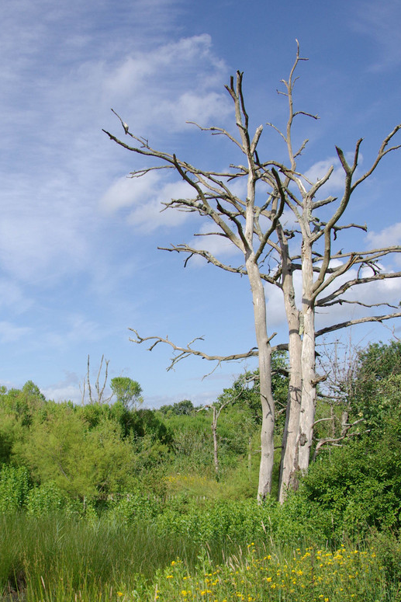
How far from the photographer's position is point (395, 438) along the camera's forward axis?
8268 mm

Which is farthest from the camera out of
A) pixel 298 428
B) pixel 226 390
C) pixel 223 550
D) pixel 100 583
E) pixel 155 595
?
pixel 226 390

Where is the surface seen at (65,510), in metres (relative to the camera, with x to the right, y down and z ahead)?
(-2.43, 3.76, 10.00)

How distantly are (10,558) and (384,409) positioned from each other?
30.7 ft

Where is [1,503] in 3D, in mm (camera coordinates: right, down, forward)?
(-3883, 3941, 10804)

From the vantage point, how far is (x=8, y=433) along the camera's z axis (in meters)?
13.8

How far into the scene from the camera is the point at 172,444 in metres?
20.2

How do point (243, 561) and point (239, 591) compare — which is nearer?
point (239, 591)

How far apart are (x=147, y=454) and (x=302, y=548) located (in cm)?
928

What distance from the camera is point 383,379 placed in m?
19.5

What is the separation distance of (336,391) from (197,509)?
579 cm

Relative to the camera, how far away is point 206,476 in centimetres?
1543

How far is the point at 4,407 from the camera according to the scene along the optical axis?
1619 cm

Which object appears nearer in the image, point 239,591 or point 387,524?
point 239,591

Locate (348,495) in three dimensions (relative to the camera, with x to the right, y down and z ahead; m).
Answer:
(2.15, 2.82, 8.21)

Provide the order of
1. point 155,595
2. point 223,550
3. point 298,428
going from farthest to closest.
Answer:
point 298,428
point 223,550
point 155,595

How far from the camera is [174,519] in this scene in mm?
8226

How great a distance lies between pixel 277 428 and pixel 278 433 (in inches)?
9.6

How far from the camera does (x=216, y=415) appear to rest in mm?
15608

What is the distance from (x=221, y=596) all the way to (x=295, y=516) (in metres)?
4.10

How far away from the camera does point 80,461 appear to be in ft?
39.1

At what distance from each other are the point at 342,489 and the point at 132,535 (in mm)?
3159

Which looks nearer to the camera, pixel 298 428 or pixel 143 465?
pixel 298 428
